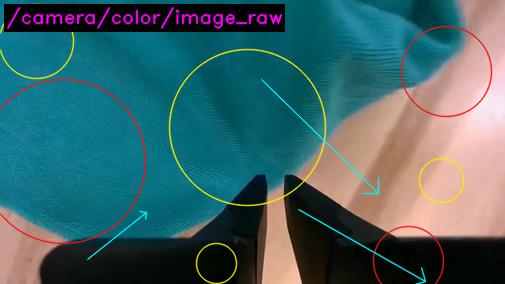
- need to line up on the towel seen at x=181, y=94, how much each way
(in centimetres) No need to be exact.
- left 5 cm, up 3 cm
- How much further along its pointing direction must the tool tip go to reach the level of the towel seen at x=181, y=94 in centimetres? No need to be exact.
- 4 cm
